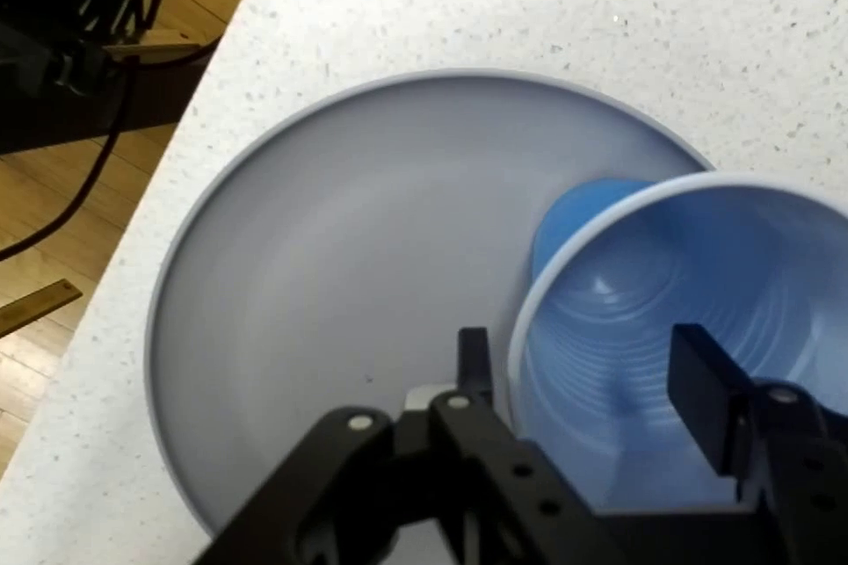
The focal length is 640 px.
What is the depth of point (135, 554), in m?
0.311
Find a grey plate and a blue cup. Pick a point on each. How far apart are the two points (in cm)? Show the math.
Grey plate: pixel (351, 247), depth ≈ 25.6 cm
Blue cup: pixel (628, 244), depth ≈ 23.5 cm
Gap in the image plane ≈ 10.6 cm
Depth gap = 25.6 − 23.5 = 2.1 cm
Total distance = √(gap in the image plane² + depth gap²) = √(10.6² + 2.1²) = 10.8 cm
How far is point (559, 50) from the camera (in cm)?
23.5
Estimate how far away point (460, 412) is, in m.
0.117
